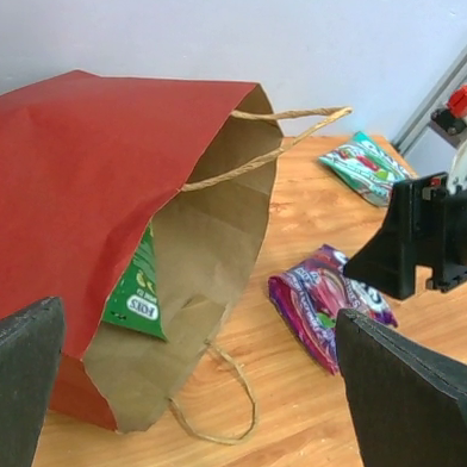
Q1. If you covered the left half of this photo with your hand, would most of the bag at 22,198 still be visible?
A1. No.

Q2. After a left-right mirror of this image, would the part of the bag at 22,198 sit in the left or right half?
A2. Right.

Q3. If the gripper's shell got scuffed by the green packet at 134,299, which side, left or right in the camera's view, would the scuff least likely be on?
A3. Right.

